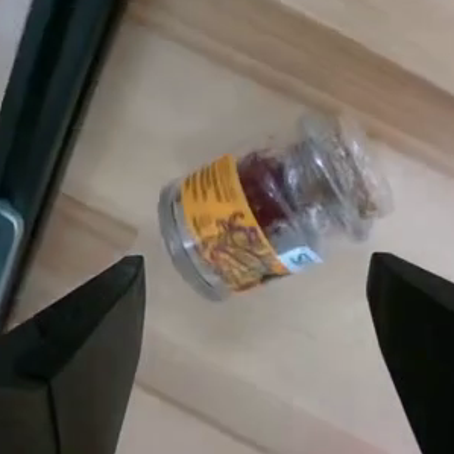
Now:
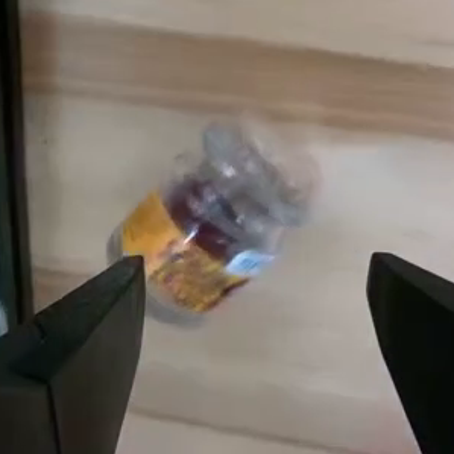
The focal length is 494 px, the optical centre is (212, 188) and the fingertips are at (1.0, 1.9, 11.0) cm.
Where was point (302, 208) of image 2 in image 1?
[368, 224]
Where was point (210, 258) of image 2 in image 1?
[267, 242]
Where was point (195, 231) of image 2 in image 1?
[263, 211]
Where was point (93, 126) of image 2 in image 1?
[175, 73]
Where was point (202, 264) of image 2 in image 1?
[258, 245]
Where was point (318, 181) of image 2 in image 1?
[388, 203]
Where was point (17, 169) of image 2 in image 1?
[89, 90]
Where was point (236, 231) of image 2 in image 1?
[302, 224]
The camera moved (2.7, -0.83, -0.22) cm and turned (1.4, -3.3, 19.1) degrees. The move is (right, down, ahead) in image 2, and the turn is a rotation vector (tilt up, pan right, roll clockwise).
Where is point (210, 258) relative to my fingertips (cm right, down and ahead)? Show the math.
In image 1: (267, 242)
Lens distortion: small
With the camera's turn undone = (267, 242) rotated by (-1.4, 3.3, -19.1) degrees = (313, 229)
Parallax in x = 313 − 210 = 103 px
Pixels from centre = 313 − 212 = 101 px
Depth = (focal length × move right − pixels from centre × move ahead) ÷ parallax = (494 × 2.7 − 101 × (-0.22)) ÷ 103 = (1333.8 − (-22.22)) ÷ 103 = 1356.02 ÷ 103 = 13.2 cm
Right of the camera = (x − centre x) × depth ÷ focal length = (210 − 212) × 13.2 ÷ 494 = -0.1 cm
Down from the camera = (y − centre y) × depth ÷ focal length = (258 − 188) × 13.2 ÷ 494 = 1.9 cm
Offset = (right, down, depth) − fingertips = (-0.1, 1.9, 13.2) − (1.0, 1.9, 11.0) = (-1.1, 0.0, 2.2) cm
If I closed now, would that point be between the fingertips? no
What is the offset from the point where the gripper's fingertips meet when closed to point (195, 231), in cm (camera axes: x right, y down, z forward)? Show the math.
In image 1: (263, 211)
Lens distortion: small
With the camera's turn undone = (263, 211) rotated by (-1.4, 3.3, -19.1) degrees = (298, 200)
Parallax in x = 298 − 195 = 103 px
Pixels from centre = 298 − 212 = 86 px
Depth = (focal length × move right − pixels from centre × move ahead) ÷ parallax = (494 × 2.7 − 86 × (-0.22)) ÷ 103 = (1333.8 − (-18.92)) ÷ 103 = 1352.72 ÷ 103 = 13.1 cm
Right of the camera = (x − centre x) × depth ÷ focal length = (195 − 212) × 13.1 ÷ 494 = -0.5 cm
Down from the camera = (y − centre y) × depth ÷ focal length = (231 − 188) × 13.1 ÷ 494 = 1.1 cm
Offset = (right, down, depth) − fingertips = (-0.5, 1.1, 13.1) − (1.0, 1.9, 11.0) = (-1.5, -0.8, 2.1) cm
If I closed now, would that point be between the fingertips? no
